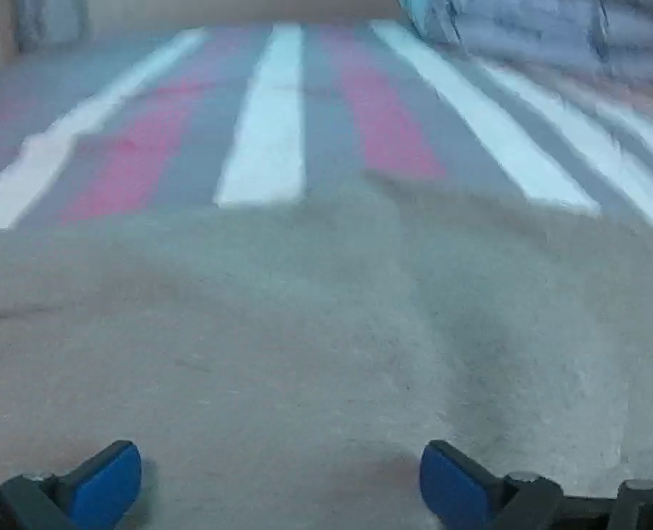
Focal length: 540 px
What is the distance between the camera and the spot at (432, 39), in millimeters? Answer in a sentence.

Seen from the camera, the spot at (432, 39) lies at a depth of 820 mm.

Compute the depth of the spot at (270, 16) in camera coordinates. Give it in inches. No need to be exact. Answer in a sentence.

The distance from the camera to the spot at (270, 16) is 60 in.

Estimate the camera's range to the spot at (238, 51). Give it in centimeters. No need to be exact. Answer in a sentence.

The spot at (238, 51) has a depth from the camera of 80 cm.

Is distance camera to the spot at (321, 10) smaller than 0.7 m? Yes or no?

No

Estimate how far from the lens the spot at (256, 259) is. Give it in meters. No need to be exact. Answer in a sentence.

The estimated depth of the spot at (256, 259) from the camera is 0.24 m.

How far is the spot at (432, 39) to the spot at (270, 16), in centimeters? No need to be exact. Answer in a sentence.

The real-world distance between the spot at (432, 39) and the spot at (270, 16) is approximately 88 cm.

